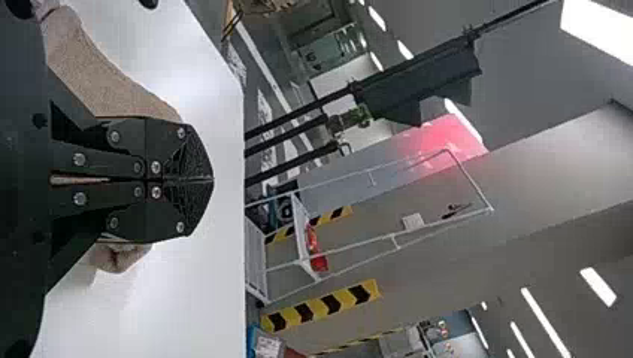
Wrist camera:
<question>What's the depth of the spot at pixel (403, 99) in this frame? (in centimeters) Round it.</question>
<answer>204 cm from the camera.</answer>
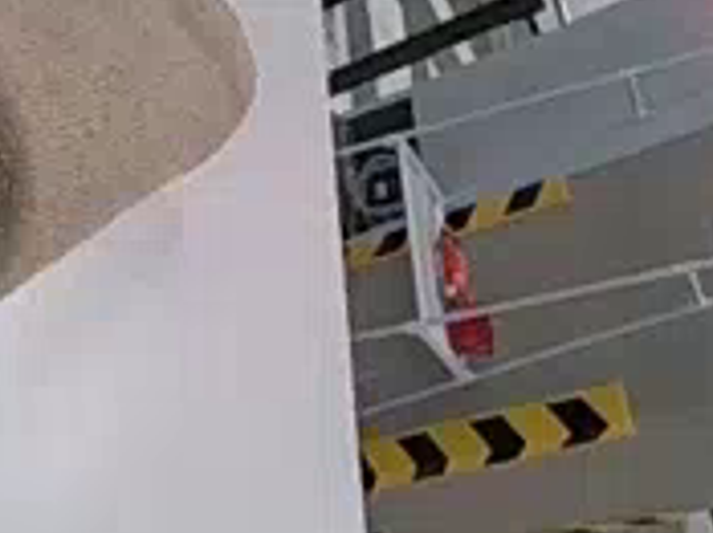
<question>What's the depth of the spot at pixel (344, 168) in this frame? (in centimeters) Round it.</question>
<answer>275 cm from the camera.</answer>
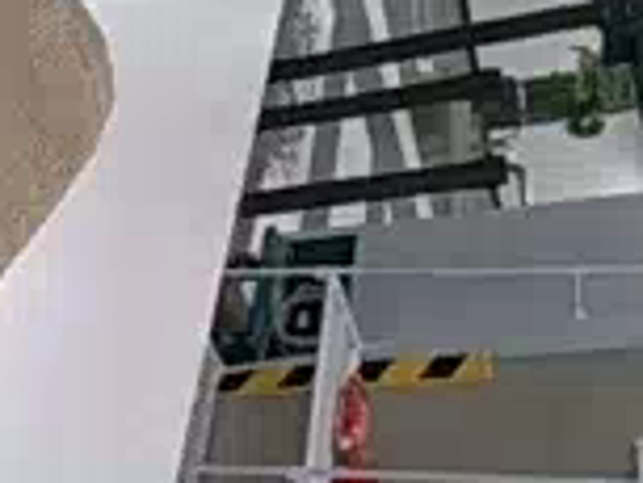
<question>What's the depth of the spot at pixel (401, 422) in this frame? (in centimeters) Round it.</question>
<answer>224 cm from the camera.</answer>
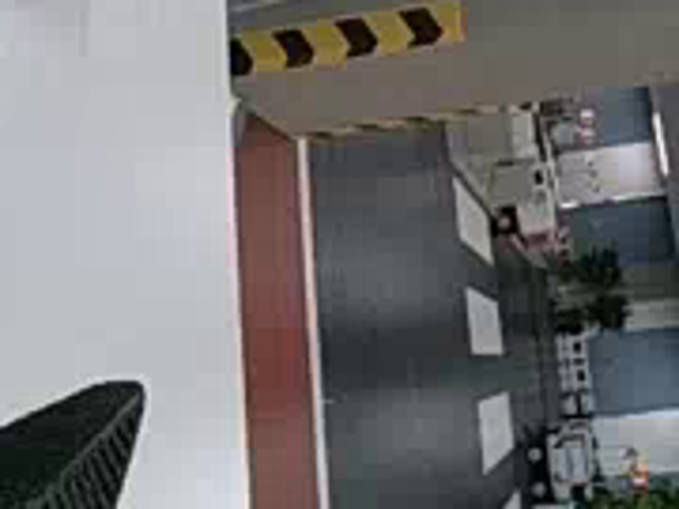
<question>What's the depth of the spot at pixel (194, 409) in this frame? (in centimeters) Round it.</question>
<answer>57 cm from the camera.</answer>
